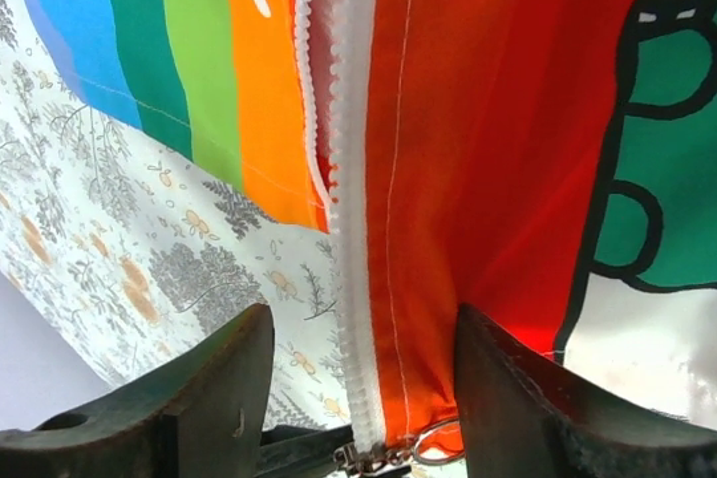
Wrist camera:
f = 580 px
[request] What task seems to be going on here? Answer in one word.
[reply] Zipping
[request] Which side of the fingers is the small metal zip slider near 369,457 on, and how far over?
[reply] right: 2mm
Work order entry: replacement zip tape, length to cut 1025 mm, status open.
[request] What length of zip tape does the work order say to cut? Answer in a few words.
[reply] 1025 mm
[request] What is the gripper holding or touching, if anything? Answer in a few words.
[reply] It seems to be at the zip's slider end
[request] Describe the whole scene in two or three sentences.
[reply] A brightly coloured fabric item with a white zip lies on a pale cloth printed with grey plants and small orange-brown shapes. The fabric has blue, green, orange and red areas, plus a green and white part with thick black outlines. Two dark gripper fingers reach in from the bottom, next to a metal zip slider with a ring.
